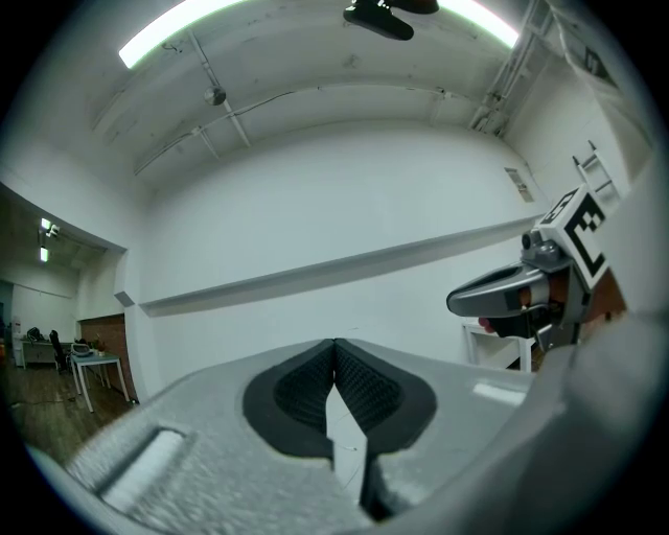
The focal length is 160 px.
depth from camera for the spot at (251, 343)
Answer:
Around 113.4 cm
Give me the depth of the spot at (258, 282).
Answer:
Around 125.1 cm
In three-dimensional space, how far apart are the spot at (328, 251) and the spot at (258, 282)?
Answer:
Around 66.0 cm
Range to the spot at (328, 251)?
Answer:
Around 111.2 cm
What's the spatial distance between the spot at (251, 343) and the spot at (464, 256)?
Answer:
Around 198.2 cm
